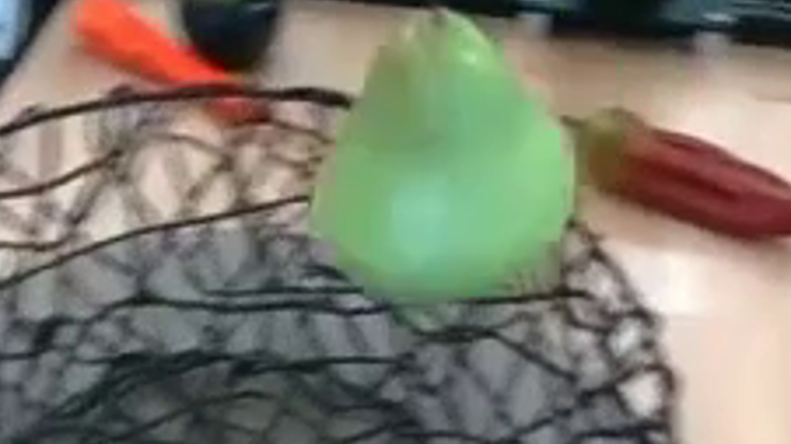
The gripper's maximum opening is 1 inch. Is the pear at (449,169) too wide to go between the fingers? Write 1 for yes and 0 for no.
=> 1
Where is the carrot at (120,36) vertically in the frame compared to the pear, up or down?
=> up
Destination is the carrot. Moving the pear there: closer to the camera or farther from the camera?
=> farther
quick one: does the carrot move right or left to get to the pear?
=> right
